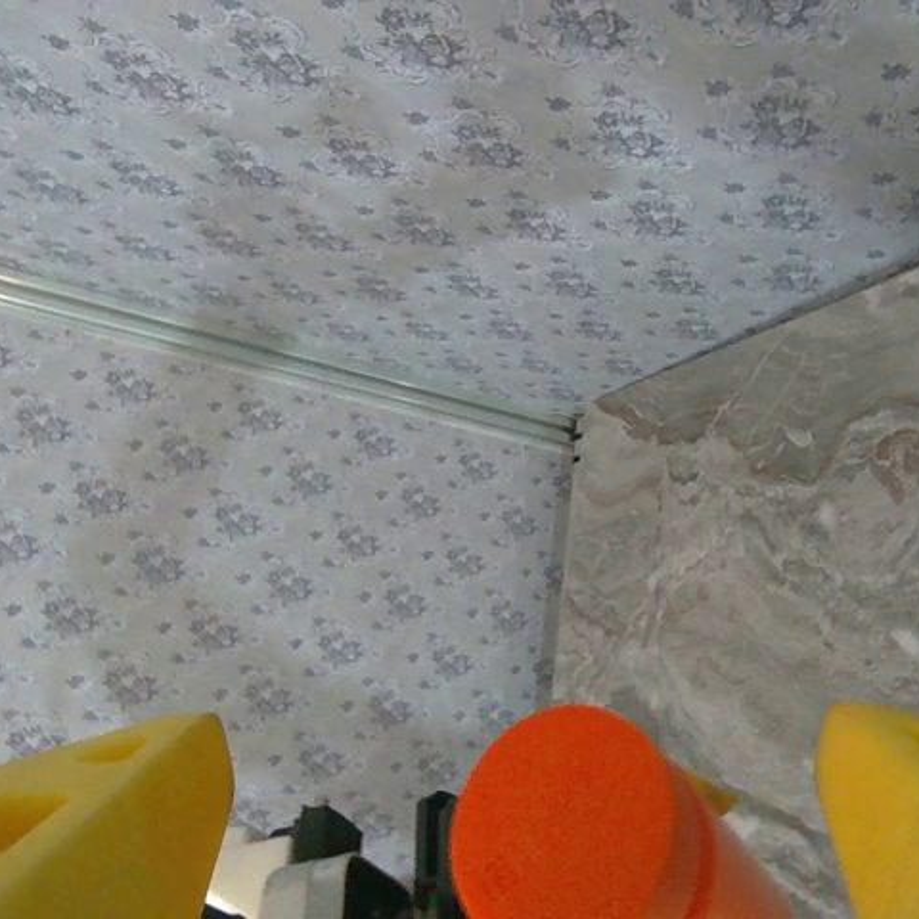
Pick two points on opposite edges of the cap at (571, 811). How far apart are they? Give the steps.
Real span ≈ 6.0 cm
Opposite edges: (454, 811), (718, 811)
Apparent span = 718 - 454 = 264 px
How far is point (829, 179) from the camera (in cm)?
45.5
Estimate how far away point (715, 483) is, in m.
0.654
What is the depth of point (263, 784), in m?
0.747
